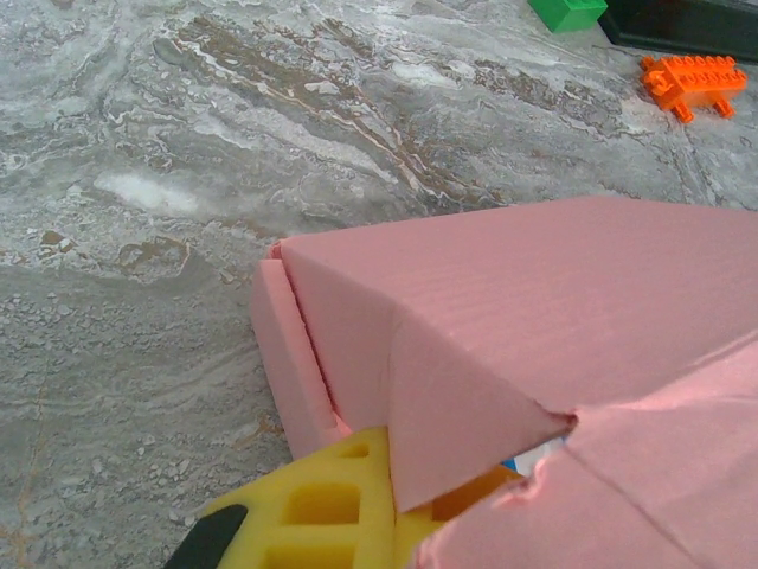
A curtain drawn sideways across the camera's view hides the small green block at (x=553, y=17) sooner than the orange plastic toy at (x=680, y=83). Was it drawn from the left or right?
A: left
B: right

A

Should someone behind the camera, looking the same way, grab the small green block at (x=553, y=17) with their right or left hand to avoid reaching across their body?
A: right
B: left

A

